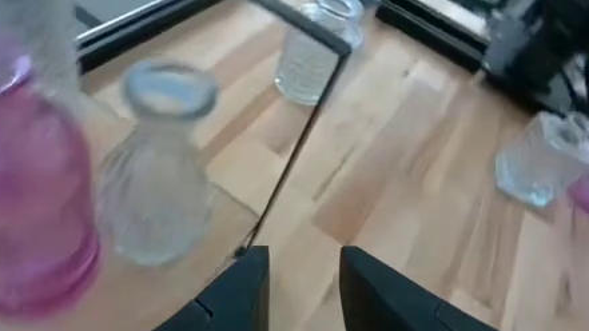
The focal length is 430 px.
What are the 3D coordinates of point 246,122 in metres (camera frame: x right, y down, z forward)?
(-0.045, -0.040, 0.404)

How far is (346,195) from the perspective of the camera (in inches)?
15.11

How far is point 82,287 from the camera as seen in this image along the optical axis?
8.42 inches

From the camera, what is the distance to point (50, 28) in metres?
0.211

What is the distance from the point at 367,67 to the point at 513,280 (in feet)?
0.935

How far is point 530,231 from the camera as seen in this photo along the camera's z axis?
1.411 feet

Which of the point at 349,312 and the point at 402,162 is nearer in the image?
the point at 349,312

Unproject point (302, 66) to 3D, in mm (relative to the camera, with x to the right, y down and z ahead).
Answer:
(7, -93, 416)

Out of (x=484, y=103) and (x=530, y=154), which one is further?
(x=484, y=103)

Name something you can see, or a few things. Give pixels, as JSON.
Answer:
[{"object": "clear vase", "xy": [151, 187]}]

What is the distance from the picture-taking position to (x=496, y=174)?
47.3cm

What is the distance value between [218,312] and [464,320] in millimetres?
39

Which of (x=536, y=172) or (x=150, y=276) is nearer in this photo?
(x=150, y=276)

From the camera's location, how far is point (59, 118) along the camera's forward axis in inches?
6.66

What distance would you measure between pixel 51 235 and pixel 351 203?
0.249 meters

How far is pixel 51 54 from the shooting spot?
221mm

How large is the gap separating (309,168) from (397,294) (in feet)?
1.027

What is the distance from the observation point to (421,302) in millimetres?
74
